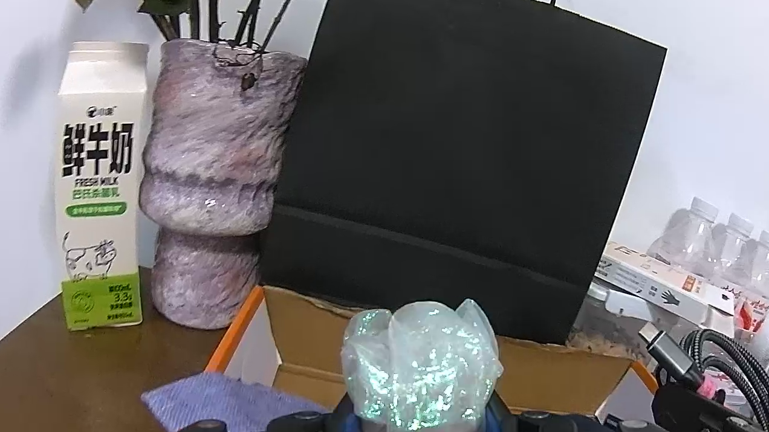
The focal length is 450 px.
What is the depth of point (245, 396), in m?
0.217
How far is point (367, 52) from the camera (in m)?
0.285
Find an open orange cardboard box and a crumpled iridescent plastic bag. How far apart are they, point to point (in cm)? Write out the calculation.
Open orange cardboard box: pixel (244, 325), depth ~ 27.1 cm
Crumpled iridescent plastic bag: pixel (419, 372), depth ~ 12.2 cm
Offset across the image ~ 11.2 cm
Depth offset = 27.1 - 12.2 = 14.9 cm
Total distance = sqrt(offset across the image**2 + depth offset**2) = sqrt(11.2**2 + 14.9**2) = 18.6 cm
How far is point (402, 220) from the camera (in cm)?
32.9
